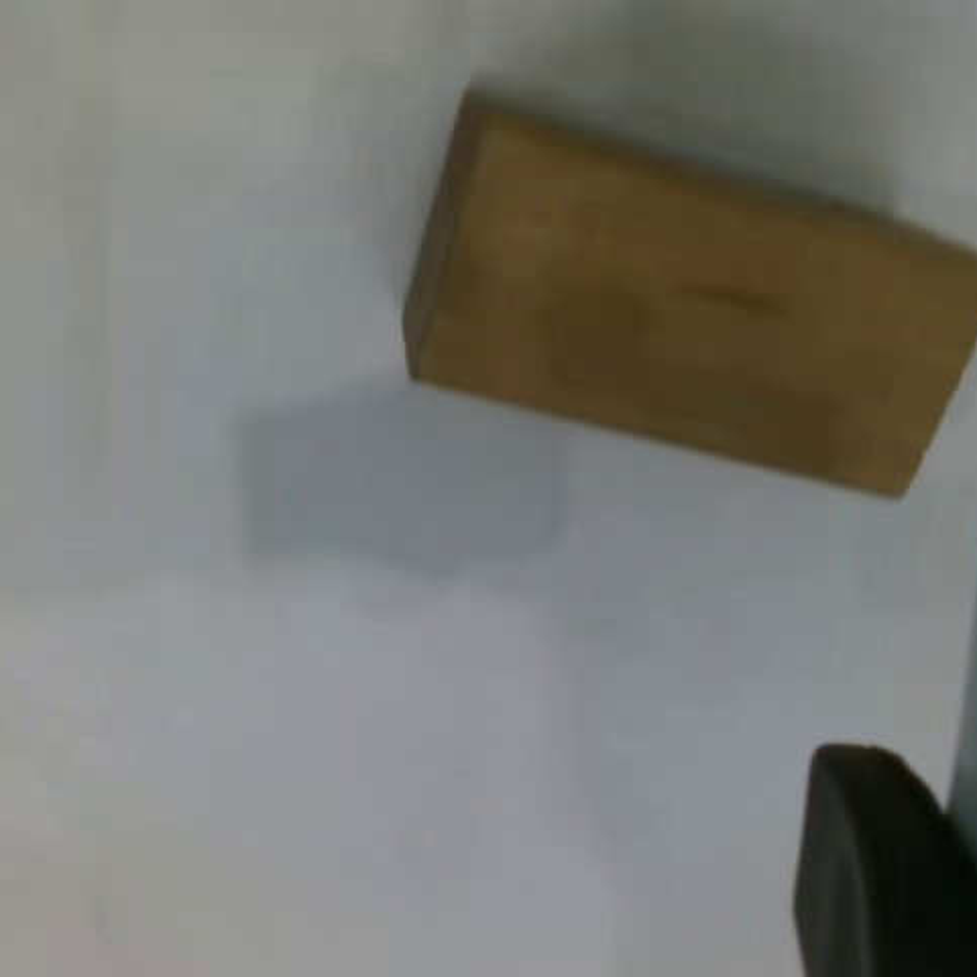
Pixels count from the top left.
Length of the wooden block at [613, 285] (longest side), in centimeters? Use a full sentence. The physical length of the wooden block at [613, 285] comes to roughly 6.7 centimetres.
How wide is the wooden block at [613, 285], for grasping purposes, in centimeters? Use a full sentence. In reality, the wooden block at [613, 285] is 3.1 centimetres wide.
